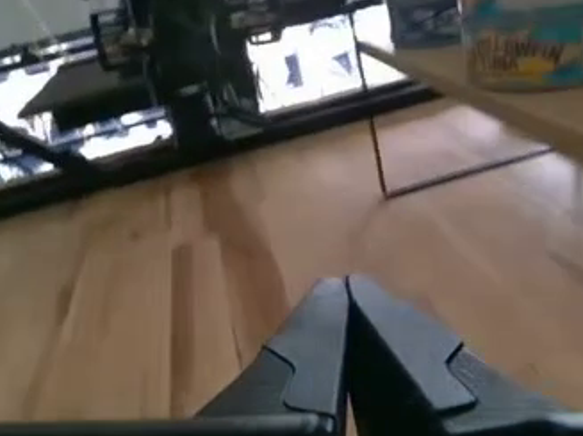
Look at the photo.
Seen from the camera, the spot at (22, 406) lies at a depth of 38cm.
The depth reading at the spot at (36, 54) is 304cm.
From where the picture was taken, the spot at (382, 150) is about 65cm away.
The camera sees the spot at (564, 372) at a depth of 31cm.
